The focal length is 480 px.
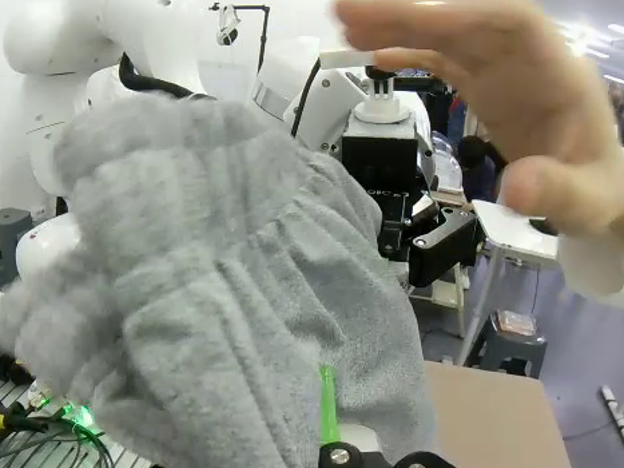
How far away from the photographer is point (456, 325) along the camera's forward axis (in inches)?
114.43

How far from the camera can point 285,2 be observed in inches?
153.85

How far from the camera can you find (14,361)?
847 mm

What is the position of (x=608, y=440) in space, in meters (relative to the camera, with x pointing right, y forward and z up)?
(1.467, 1.920, -0.990)

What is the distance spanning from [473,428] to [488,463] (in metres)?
0.079

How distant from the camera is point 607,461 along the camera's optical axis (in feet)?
5.809

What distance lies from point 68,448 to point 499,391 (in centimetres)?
78.3

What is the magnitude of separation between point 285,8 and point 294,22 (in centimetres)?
14.7

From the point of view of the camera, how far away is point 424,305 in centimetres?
311.9

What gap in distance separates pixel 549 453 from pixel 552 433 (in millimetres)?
55

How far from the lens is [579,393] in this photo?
2280 mm

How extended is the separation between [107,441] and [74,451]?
6.4 centimetres

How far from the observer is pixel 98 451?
27.96 inches

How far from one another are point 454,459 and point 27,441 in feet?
2.363

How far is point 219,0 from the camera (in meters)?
3.926

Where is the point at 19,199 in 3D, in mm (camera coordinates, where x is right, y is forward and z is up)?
(-2060, 2996, 268)

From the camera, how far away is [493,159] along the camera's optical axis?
128.74 inches

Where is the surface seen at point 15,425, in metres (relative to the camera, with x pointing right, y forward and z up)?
(-0.499, 0.662, -0.314)
